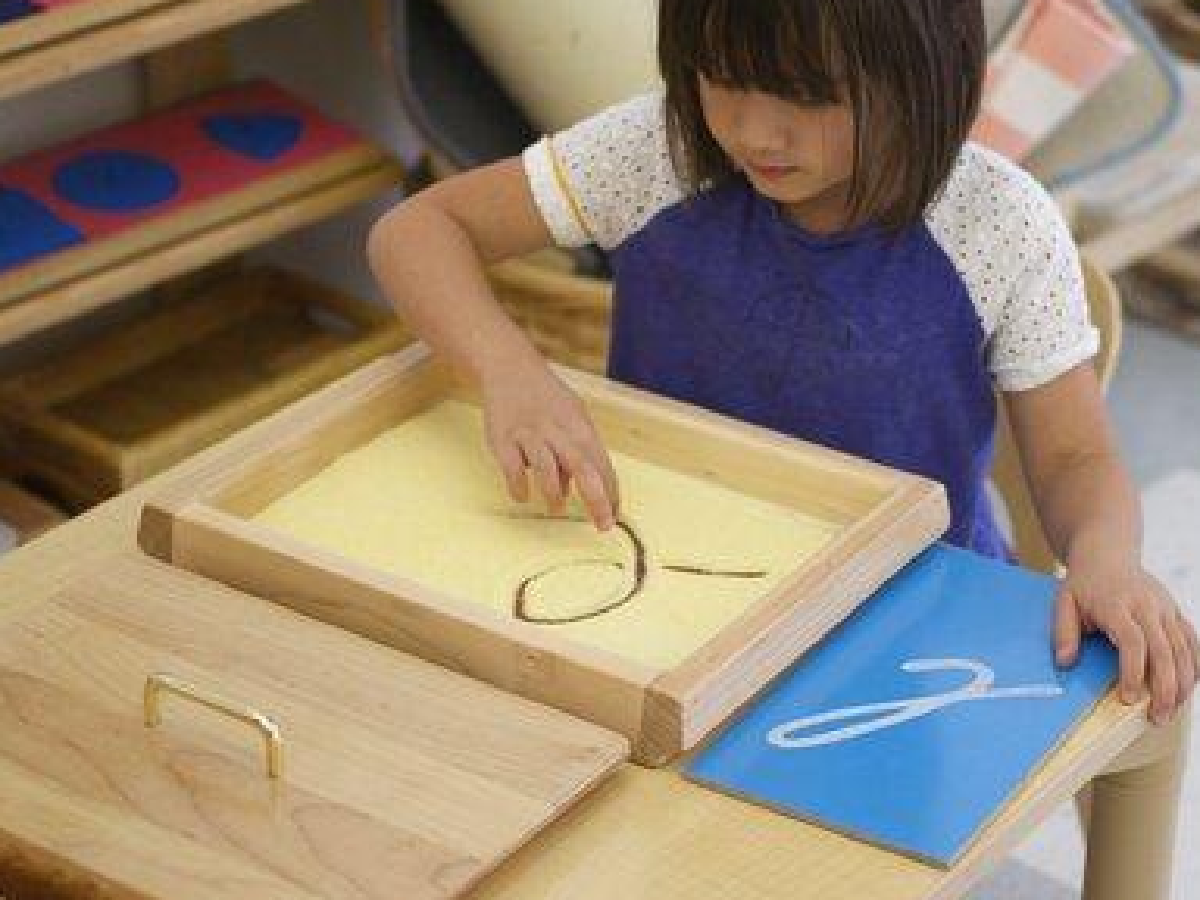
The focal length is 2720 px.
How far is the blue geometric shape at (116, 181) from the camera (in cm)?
253.3
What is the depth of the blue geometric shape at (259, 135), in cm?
264.5
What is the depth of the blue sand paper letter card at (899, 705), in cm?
139.5
